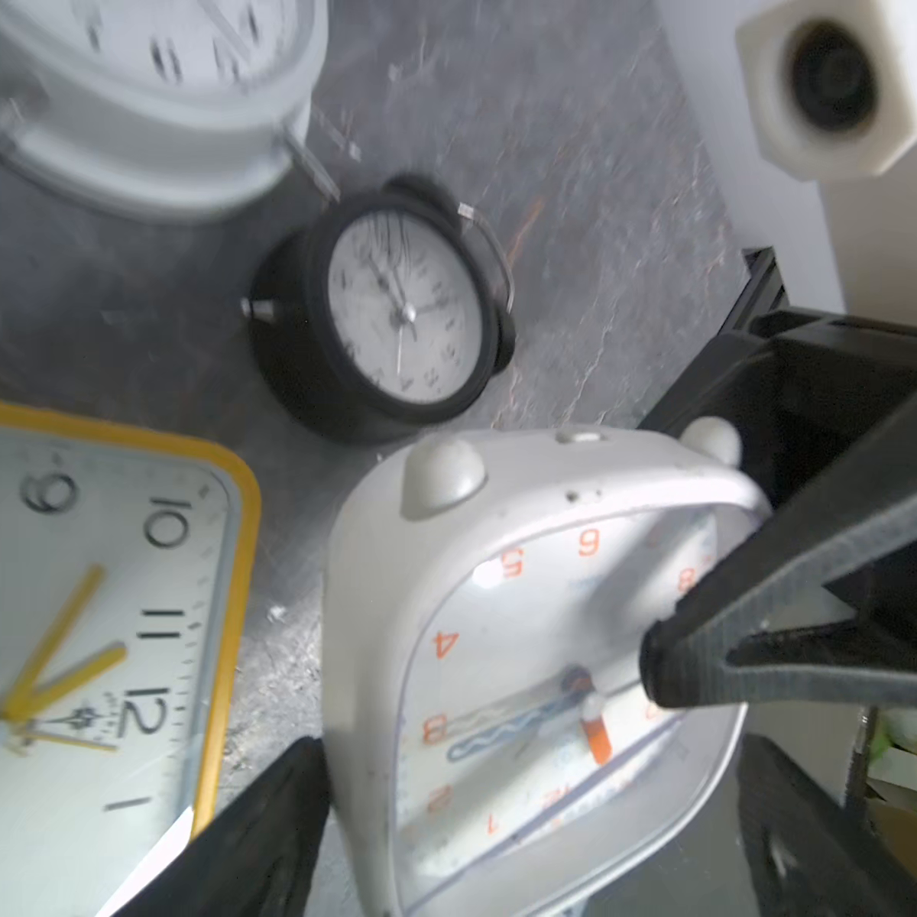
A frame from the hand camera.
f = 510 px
Q1. Hey, is the yellow clock seen at (32, 549) within 0.1 m of your fingertips right now? Write 1 for yes and 0 for no.
A1. 0

Q2. How far are you from the alarm clock seen at (481, 775)? Measure from the fingertips. Report lengths in m.
A2. 0.011 m

